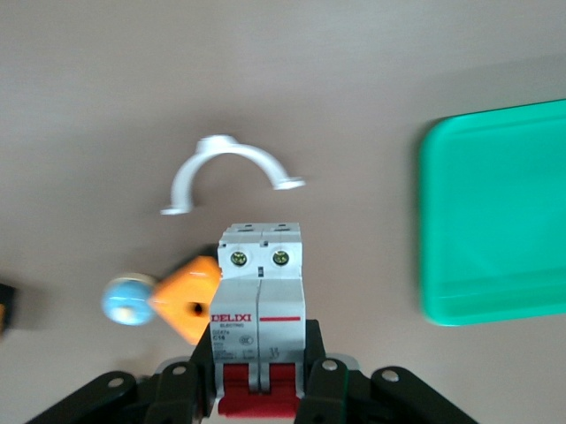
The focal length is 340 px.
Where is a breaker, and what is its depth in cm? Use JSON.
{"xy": [258, 315], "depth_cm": 12.6}
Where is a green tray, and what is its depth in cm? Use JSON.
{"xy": [493, 165], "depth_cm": 38.2}
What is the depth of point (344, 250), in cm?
42.1
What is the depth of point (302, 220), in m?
0.41
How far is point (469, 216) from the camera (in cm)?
40.5
